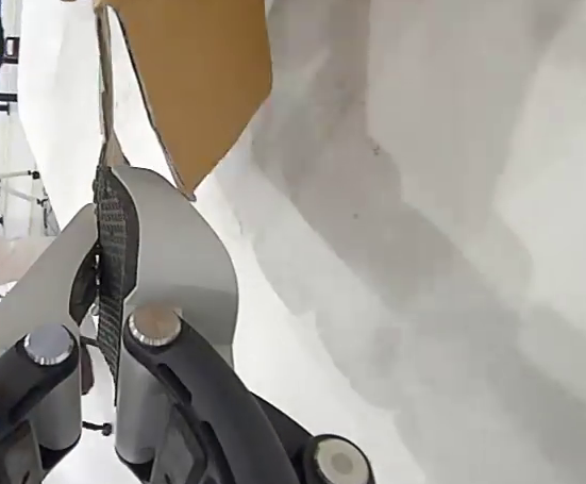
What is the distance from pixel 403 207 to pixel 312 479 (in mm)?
70

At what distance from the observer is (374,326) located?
0.462 feet

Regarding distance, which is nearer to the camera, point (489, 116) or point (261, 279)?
point (489, 116)

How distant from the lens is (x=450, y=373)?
12.4 cm

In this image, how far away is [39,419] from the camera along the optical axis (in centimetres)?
7.9

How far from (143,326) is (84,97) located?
345 millimetres

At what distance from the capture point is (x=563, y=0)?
9.9 centimetres

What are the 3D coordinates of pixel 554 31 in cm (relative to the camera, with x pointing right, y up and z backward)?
(4.4, 3.5, -10.1)

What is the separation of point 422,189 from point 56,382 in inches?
3.45

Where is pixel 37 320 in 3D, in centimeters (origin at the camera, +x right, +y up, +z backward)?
(-4.8, -1.6, -8.9)

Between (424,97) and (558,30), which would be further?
(424,97)

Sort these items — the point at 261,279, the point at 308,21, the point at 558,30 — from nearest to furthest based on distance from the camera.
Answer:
the point at 558,30 → the point at 308,21 → the point at 261,279

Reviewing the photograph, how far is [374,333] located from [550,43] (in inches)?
2.91

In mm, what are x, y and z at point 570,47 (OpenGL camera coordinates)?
(45, 32, -99)

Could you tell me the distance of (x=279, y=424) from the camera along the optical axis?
3.38 inches

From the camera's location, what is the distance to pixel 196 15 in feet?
0.466

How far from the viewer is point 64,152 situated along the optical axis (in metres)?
0.433

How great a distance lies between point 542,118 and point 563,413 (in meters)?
0.050

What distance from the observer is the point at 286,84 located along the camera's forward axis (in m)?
0.164

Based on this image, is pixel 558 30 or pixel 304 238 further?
pixel 304 238

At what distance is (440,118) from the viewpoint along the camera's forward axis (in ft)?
0.397

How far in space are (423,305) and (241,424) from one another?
0.209ft

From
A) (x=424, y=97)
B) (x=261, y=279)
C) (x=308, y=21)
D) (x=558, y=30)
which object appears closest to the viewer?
(x=558, y=30)
